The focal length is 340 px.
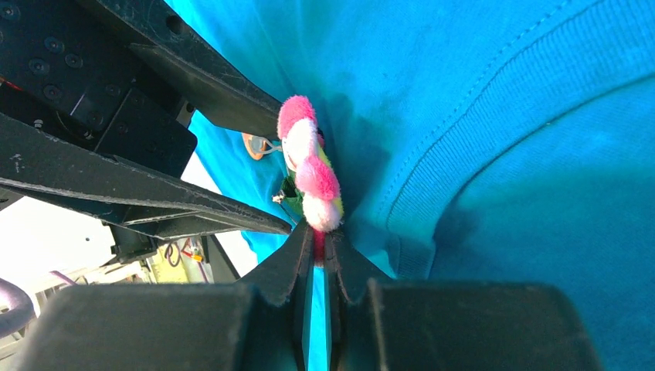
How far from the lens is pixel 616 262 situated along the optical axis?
7.3 cm

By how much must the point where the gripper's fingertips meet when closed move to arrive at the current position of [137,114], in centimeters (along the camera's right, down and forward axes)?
(-8.6, -5.2, 0.8)

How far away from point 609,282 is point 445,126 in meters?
0.05

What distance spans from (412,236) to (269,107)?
8.2cm

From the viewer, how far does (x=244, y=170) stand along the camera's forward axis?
24.5 cm

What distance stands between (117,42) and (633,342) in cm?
19.8

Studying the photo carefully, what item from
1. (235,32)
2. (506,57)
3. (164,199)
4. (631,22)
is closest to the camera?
(631,22)

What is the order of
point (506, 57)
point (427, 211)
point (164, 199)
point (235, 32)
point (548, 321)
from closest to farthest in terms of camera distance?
point (548, 321)
point (506, 57)
point (427, 211)
point (164, 199)
point (235, 32)

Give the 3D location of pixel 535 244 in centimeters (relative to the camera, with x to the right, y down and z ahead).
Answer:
(5.5, 1.6, 8.7)

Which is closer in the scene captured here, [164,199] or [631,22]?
[631,22]

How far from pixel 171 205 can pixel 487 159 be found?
116mm

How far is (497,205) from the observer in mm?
93

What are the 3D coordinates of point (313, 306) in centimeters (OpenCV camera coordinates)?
(-0.7, 7.2, 20.0)

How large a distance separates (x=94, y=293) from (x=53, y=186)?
109 mm

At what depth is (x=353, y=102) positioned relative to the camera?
13.1 centimetres

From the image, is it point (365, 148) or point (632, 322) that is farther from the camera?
point (365, 148)

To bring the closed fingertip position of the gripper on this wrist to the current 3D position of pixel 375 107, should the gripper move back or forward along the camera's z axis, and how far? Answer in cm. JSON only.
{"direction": "back", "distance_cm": 2.7}

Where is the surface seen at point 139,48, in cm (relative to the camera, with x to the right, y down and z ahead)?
(-7.8, -5.8, 14.0)

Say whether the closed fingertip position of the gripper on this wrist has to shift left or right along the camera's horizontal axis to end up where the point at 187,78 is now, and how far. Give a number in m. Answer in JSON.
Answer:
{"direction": "left", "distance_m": 0.058}

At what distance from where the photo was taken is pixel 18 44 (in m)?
0.12

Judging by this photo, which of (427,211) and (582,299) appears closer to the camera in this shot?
(582,299)

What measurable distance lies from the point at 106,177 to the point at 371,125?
100mm

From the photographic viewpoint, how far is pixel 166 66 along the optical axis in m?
0.14

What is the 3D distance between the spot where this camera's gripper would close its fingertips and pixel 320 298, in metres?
0.06

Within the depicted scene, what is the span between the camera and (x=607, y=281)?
75 mm

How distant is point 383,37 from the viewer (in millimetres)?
112

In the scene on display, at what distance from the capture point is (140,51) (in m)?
0.14
